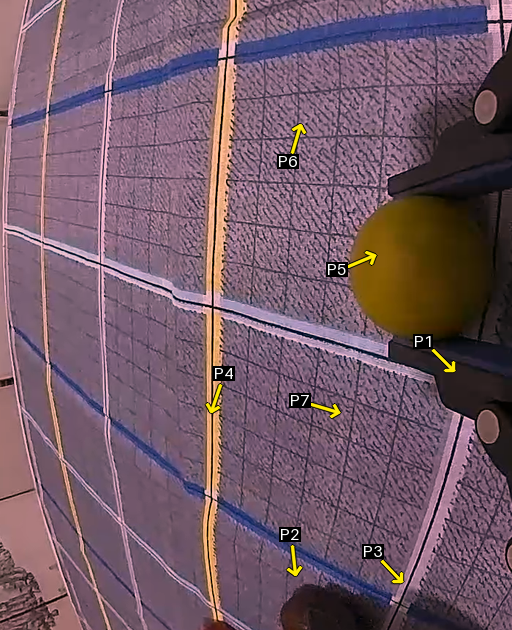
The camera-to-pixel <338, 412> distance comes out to 6.1 inches.
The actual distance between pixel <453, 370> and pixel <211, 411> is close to 5.4 inches.
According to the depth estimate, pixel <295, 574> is 7.4 inches from the camera.
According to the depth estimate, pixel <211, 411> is 8.1 inches from the camera.
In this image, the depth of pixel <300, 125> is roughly 5.7 inches.
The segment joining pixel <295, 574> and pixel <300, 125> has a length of 7.7 inches.
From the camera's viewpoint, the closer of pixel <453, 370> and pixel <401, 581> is pixel <453, 370>.
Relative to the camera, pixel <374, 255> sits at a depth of 3.9 inches.
